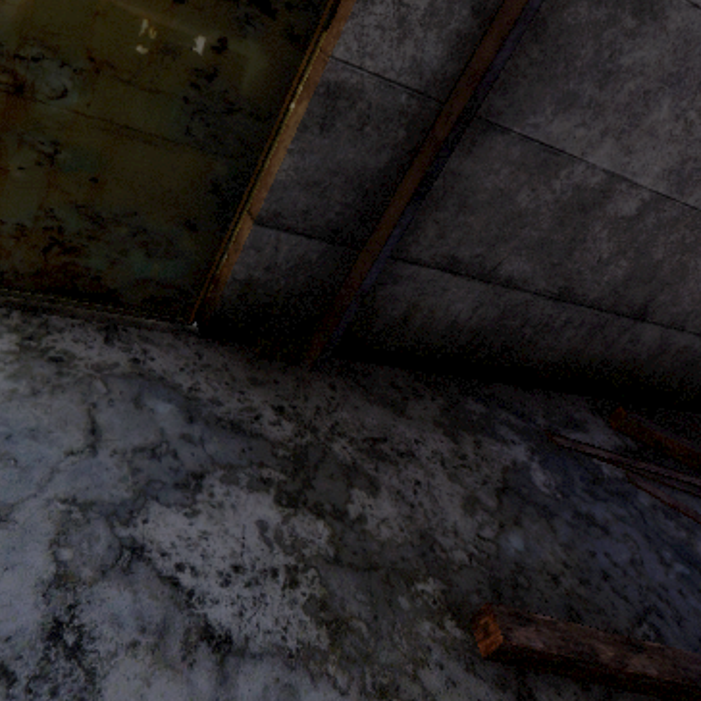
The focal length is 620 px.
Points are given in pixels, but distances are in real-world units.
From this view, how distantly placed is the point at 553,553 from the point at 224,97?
14.2ft

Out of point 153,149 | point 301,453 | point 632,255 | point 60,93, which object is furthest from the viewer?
point 632,255

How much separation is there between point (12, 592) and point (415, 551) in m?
2.66

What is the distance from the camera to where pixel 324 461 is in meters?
4.80

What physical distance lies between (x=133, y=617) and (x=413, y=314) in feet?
12.4

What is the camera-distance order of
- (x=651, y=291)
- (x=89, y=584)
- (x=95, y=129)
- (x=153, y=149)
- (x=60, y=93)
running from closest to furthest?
(x=89, y=584) → (x=60, y=93) → (x=95, y=129) → (x=153, y=149) → (x=651, y=291)

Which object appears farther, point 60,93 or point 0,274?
point 0,274

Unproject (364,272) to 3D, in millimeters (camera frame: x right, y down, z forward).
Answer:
(90, -669, 5187)

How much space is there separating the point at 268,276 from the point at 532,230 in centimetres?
252

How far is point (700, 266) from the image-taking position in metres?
7.29

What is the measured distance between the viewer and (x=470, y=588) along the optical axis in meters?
4.57

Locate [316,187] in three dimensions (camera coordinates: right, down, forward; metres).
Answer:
(-0.28, -1.27, 4.67)

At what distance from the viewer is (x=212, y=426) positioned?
4467 millimetres

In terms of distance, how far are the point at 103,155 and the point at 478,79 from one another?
8.88 feet

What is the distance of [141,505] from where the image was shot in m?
3.64

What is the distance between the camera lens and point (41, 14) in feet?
10.9

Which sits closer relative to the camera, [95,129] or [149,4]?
[149,4]

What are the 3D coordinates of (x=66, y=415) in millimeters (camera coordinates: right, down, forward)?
(-1865, 419, 3844)

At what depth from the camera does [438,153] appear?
4.60 metres

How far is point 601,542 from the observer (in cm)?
585

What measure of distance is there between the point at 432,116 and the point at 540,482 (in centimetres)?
346

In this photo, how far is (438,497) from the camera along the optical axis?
5.17 metres

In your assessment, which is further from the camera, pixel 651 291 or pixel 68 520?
pixel 651 291
